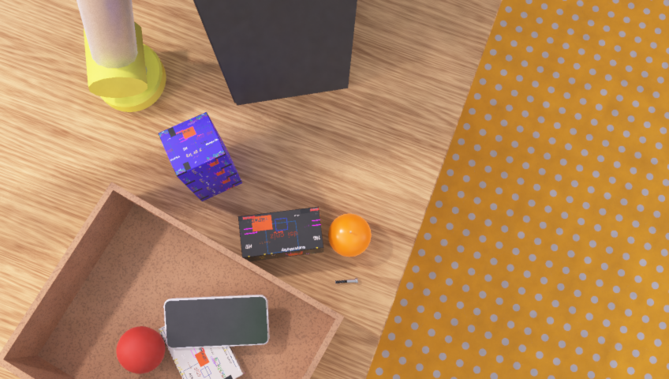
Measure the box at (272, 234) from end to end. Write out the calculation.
Physical size ≈ 12.6 cm
Edges: (240, 239), (321, 229)
Apparent size = √((321 - 240)² + (239 - 229)²) = 82 px
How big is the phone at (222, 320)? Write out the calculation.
Physical size ≈ 16.0 cm
Edges: (165, 323), (268, 319)
Apparent size = √((268 - 165)² + (323 - 319)²) = 103 px
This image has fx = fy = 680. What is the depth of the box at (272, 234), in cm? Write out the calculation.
Distance from the camera = focal length × physical size / apparent size = 680 × 12.6 / 82 = 104.5 cm
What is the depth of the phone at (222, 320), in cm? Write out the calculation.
Distance from the camera = focal length × physical size / apparent size = 680 × 16.0 / 103 = 105.6 cm
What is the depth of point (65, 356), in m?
1.071
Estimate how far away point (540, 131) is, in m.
1.840
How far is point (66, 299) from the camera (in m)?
1.062
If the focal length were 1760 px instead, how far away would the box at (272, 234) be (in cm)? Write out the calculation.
Distance from the camera = focal length × physical size / apparent size = 1760 × 12.6 / 82 = 270.4 cm
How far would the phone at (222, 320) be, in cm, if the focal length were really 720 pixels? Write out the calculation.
Distance from the camera = focal length × physical size / apparent size = 720 × 16.0 / 103 = 111.8 cm
